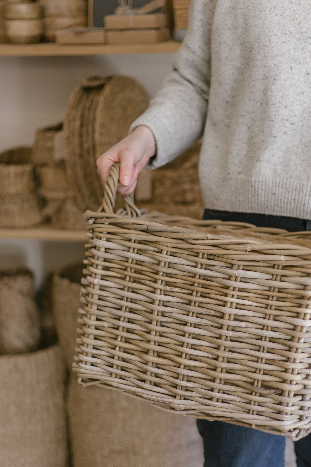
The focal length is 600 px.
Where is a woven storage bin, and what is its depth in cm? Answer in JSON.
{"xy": [97, 129], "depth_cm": 158.5}
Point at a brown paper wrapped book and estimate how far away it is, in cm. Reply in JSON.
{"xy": [137, 36], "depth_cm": 158.8}
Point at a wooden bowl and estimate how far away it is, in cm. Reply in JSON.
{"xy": [61, 25], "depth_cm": 168.4}
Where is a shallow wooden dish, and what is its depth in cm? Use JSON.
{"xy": [24, 31], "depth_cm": 166.4}
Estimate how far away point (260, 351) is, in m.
0.995
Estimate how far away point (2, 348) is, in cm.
173.9
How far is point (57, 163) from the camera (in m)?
1.706
